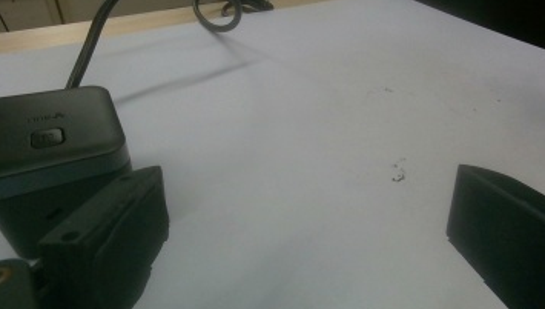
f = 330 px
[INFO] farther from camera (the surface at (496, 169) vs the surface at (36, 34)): the surface at (36, 34)
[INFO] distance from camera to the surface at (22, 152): 5.4in
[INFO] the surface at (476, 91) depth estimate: 14.4in
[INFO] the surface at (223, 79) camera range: 12.4in
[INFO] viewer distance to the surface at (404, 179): 9.6in
